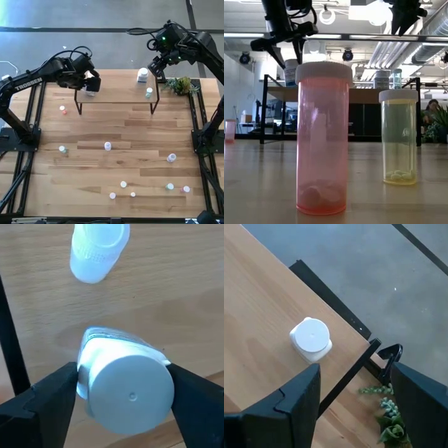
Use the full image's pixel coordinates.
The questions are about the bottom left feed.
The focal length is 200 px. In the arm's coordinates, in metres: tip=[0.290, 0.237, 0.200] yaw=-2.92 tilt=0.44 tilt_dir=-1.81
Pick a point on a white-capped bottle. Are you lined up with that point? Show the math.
White-capped bottle: pixel (124, 389)
Where the gripper would land: (125, 373)
Error right in the image ~ -0.009 m
Error up in the image ~ -0.003 m
Image right, in the arm's axes = (cos(yaw), sin(yaw)) = (cos(-2.92), sin(-2.92)) = (-0.976, -0.220)
Image up, in the arm's axes = (-sin(yaw), cos(yaw)) = (0.220, -0.976)
Move = error right * image right + error up * image up = -0.009 * (-0.976, -0.220) + (-0.003) * (0.220, -0.976) = (0.008, 0.005) m
New position = tip + move = (0.290, 0.237) + (0.008, 0.005) = (0.298, 0.242) m
Distance to move = sqrt(0.008**2 + 0.005**2) = 0.009 m
Lined up (within 0.02 m)? 0.009 < 0.02, so yes
